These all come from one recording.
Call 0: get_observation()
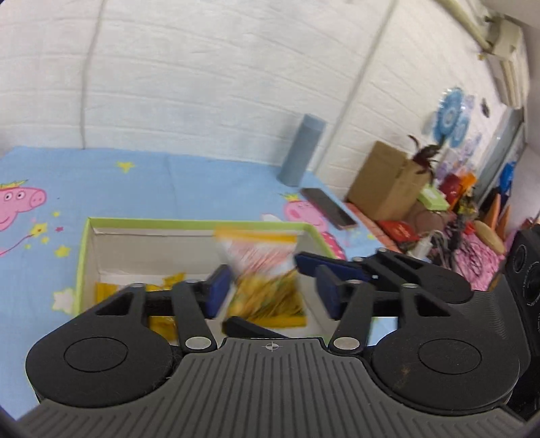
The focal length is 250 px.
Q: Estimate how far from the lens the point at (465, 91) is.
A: 35.8 inches, roughly.
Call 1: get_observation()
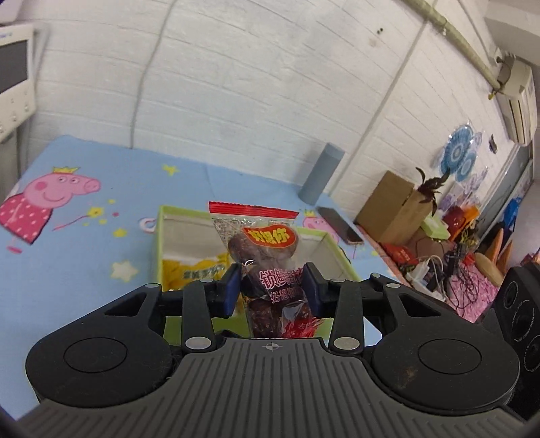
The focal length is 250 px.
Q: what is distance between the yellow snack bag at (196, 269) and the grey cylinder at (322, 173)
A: Estimated: 19.8 inches.
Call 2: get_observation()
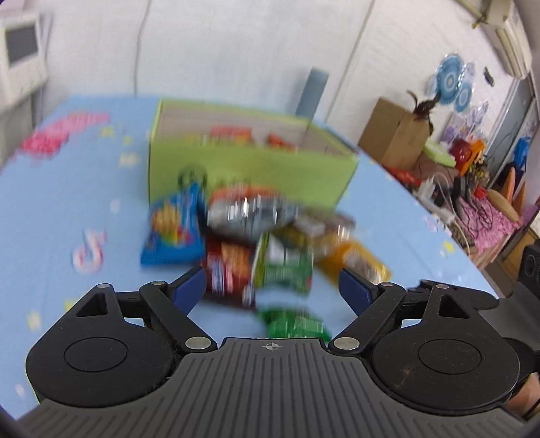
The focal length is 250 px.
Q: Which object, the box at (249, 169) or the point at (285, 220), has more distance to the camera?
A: Probably the box at (249, 169).
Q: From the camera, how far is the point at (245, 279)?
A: About 8.5 inches.
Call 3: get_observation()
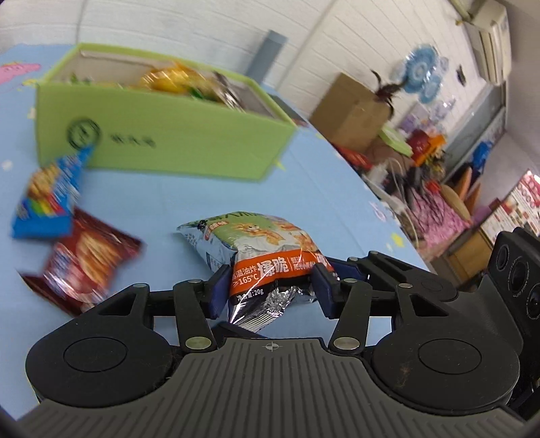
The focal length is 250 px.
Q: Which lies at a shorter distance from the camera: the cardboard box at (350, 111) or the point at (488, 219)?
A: The cardboard box at (350, 111).
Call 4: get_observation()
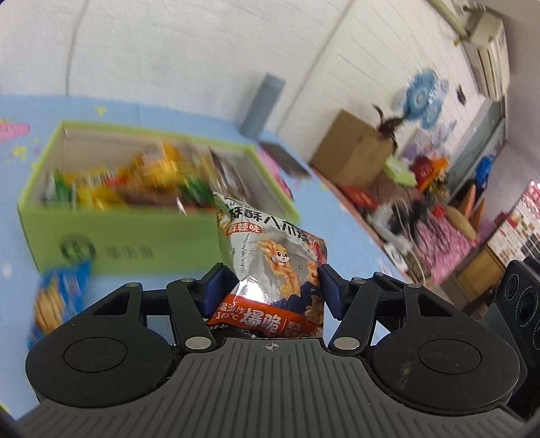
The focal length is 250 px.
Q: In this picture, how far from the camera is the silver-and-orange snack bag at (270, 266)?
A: 5.1 inches from the camera.
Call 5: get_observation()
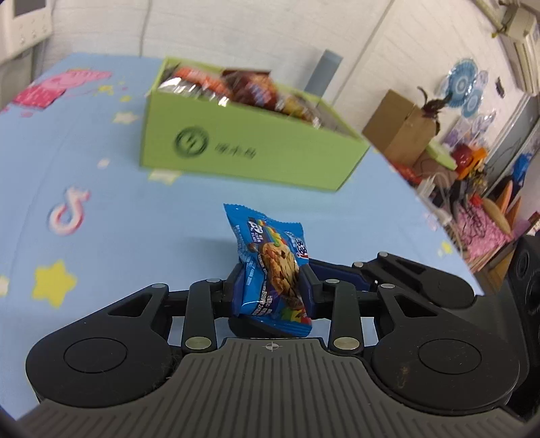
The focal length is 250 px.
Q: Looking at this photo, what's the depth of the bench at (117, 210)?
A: Depth: 7.8 inches.
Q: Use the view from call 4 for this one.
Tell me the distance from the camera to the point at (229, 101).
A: Somewhere near 26.4 inches.
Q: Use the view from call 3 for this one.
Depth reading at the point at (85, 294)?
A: Its depth is about 4.5 inches.
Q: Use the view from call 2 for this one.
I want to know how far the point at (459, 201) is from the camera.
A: Maybe 33.8 inches.
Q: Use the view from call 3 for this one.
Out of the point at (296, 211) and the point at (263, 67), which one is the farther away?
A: That's the point at (263, 67).
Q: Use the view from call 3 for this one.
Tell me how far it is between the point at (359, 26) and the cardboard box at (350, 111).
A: 13.7 inches or so.
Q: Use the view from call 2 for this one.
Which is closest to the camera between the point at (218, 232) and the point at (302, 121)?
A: The point at (218, 232) is the nearer one.
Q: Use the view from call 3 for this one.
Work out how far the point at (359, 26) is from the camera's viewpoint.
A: It's 27.6 inches away.
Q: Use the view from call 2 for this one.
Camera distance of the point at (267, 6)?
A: Somewhere near 21.5 inches.
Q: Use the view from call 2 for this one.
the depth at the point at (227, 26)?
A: 21.7 inches or so.
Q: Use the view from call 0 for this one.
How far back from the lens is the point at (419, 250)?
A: Looks like 30.0 inches.
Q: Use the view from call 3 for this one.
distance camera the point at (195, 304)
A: Looks like 3.2 inches.
